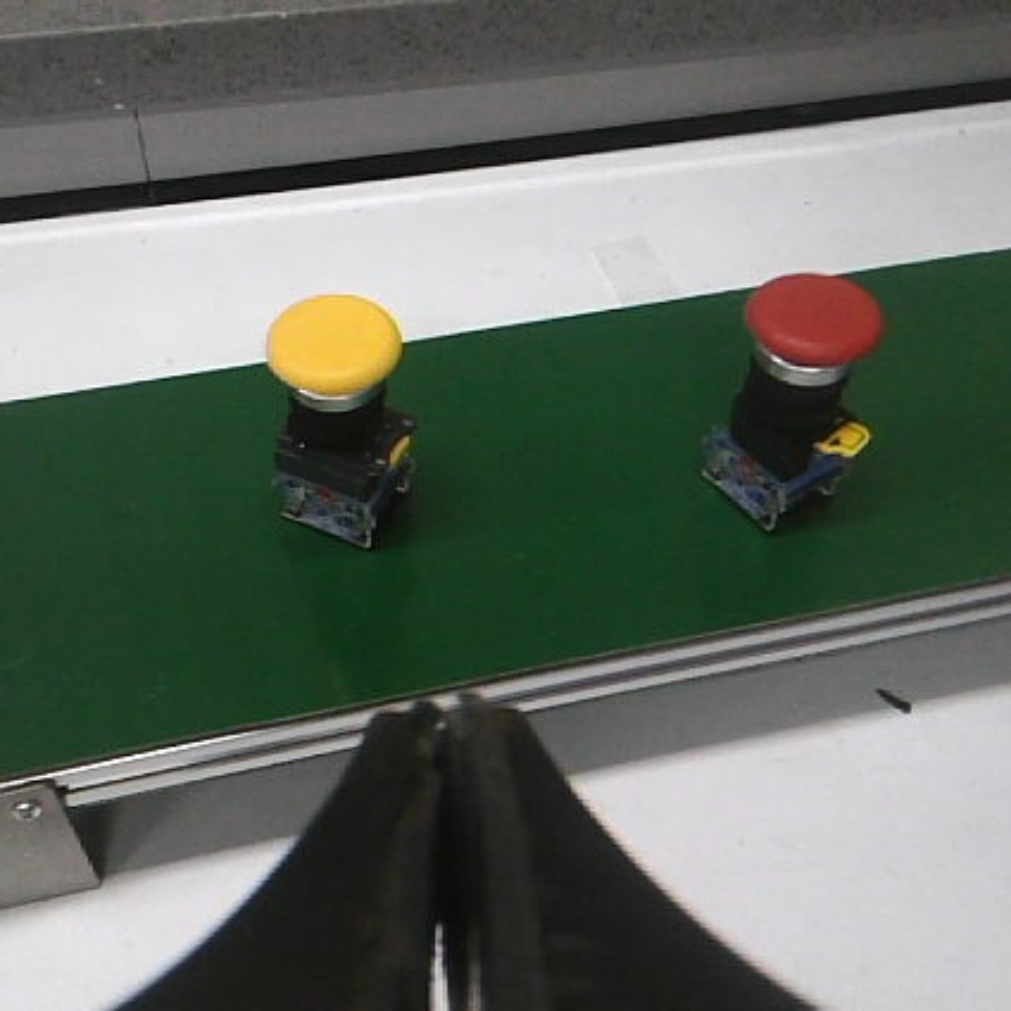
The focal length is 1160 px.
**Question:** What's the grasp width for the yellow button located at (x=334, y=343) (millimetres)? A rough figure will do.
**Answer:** 37

